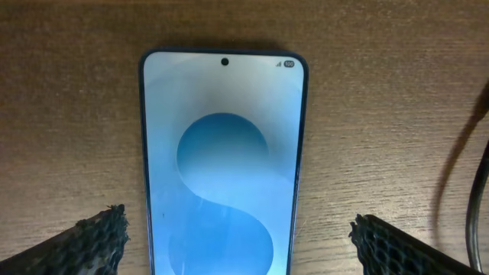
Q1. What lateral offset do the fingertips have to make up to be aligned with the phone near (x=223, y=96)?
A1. left 0.9 centimetres

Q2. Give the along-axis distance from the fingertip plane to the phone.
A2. 4.2 centimetres

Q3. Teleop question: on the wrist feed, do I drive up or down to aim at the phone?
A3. up

